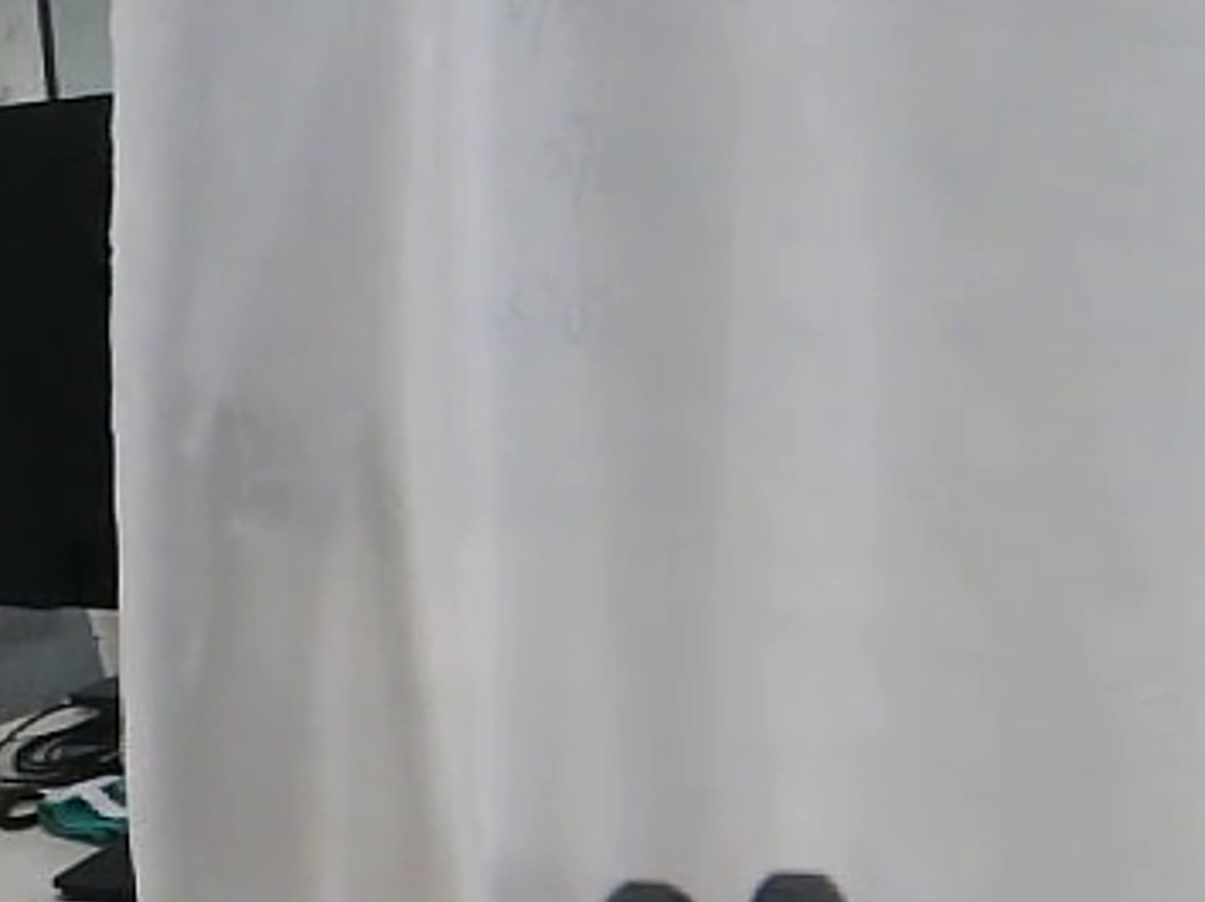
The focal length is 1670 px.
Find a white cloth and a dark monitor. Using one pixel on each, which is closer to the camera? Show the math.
White cloth: pixel (1022, 396), depth ≈ 70.7 cm
Dark monitor: pixel (18, 175), depth ≈ 129.0 cm
Comparison: 70.7 < 129.0
Closer to the camera: white cloth
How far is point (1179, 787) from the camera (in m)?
0.706
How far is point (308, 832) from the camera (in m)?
0.960
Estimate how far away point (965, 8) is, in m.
0.689
